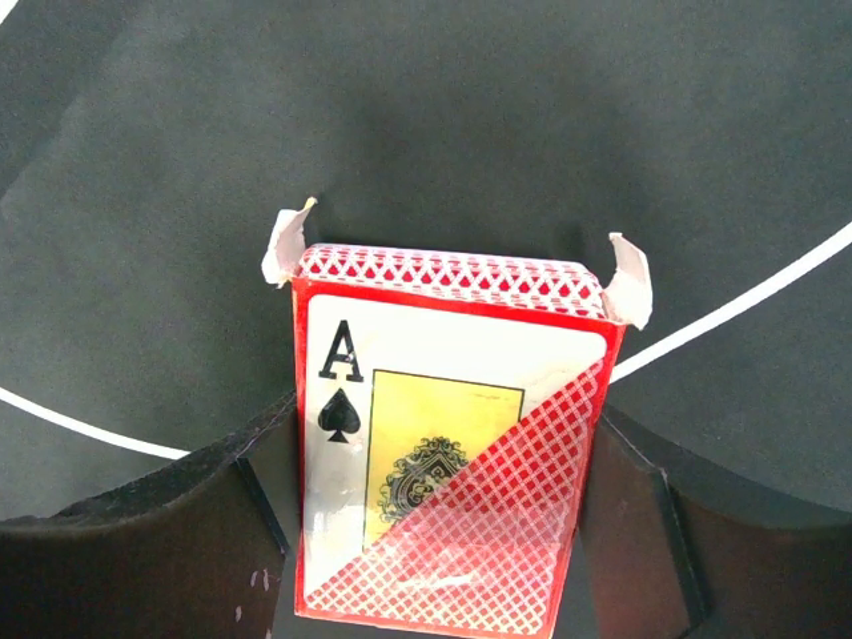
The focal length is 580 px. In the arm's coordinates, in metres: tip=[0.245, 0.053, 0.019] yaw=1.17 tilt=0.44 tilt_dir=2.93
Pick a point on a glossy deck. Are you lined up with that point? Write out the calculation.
Glossy deck: pixel (451, 439)
Where the gripper would land: (443, 399)
Gap right in the image ≈ 0.004 m
Gap up in the image ≈ 0.007 m, ignoring height (the point only appears below the landing spot because of the viewpoint)
Image right, in the arm's axes = (cos(yaw), sin(yaw)) = (cos(1.17), sin(1.17)) = (0.390, 0.921)
Image up, in the arm's axes = (-sin(yaw), cos(yaw)) = (-0.921, 0.390)
Move = gap right × image right + gap up × image up = 0.004 × (0.390, 0.921) + 0.007 × (-0.921, 0.390) = (-0.005, 0.006) m
New position = tip + move = (0.245, 0.053) + (-0.005, 0.006) = (0.240, 0.059) m
Distance to move = √((-0.005)² + 0.006²) = 0.008 m
Lined up (within 0.02 m)? 0.008 < 0.02, so yes
